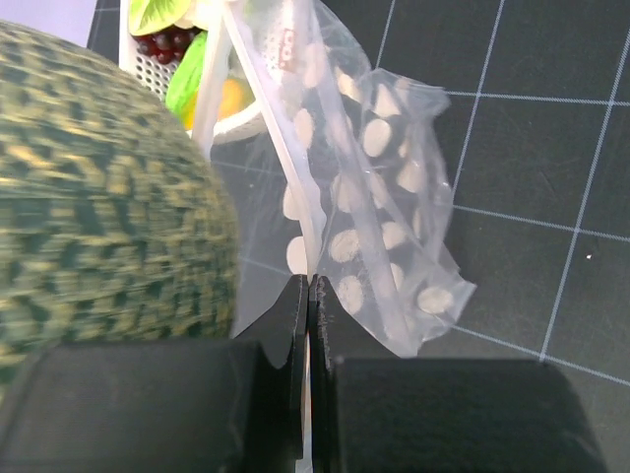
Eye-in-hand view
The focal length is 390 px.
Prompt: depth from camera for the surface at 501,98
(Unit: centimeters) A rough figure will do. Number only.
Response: 35

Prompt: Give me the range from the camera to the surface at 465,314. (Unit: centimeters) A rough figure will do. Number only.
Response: 35

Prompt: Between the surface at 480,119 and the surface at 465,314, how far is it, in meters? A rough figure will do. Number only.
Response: 0.18

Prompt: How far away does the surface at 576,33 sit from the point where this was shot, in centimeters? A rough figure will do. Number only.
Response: 33

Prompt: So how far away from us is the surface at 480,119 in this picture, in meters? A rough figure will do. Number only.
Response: 0.36

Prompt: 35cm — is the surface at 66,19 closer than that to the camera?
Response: no

